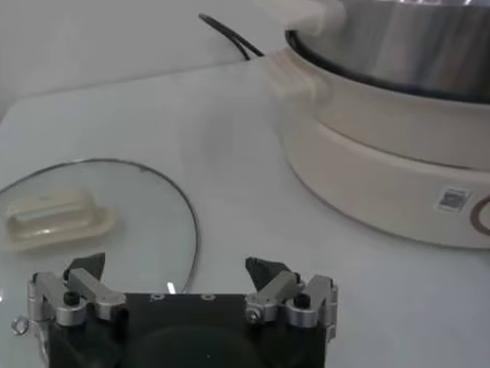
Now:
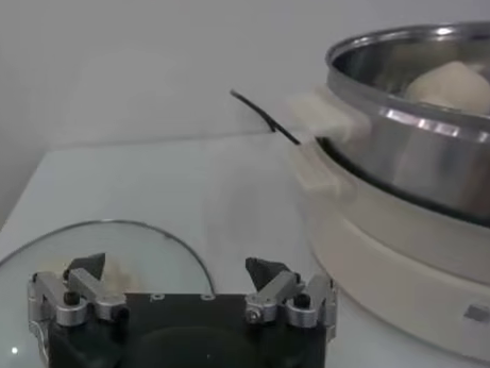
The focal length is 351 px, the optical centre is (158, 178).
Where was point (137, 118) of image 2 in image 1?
[103, 55]
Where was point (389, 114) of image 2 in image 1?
out of view
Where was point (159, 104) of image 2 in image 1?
[125, 38]
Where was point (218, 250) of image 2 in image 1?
[197, 178]
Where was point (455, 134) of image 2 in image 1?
[439, 2]
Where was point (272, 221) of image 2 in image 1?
[250, 145]
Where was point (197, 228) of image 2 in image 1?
[173, 159]
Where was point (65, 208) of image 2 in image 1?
[35, 155]
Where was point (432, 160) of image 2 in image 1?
[413, 38]
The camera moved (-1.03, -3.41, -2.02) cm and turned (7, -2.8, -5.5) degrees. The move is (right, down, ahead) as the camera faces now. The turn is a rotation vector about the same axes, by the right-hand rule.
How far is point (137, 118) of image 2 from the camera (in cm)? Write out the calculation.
In image 1: (103, 55)
Lens distortion: small
Without the rotation = (103, 55) rotated by (-7, 2.8, 5.5) degrees = (132, 98)
Disparity in y = 98 − 118 = -20 px
Pixels from centre = 98 − 178 = -80 px
Depth = (focal length × move down − pixels from centre × move ahead) / disparity = (351 × (-3.41) − (-80) × (-2.02)) / (-20) = (-1196.91 − 161.6) / (-20) = -1358.51 / (-20) = 67.9 cm
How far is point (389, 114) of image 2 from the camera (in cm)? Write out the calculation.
In image 1: out of view, so can't triangulate
Depth by eye ≈ 26.0 cm
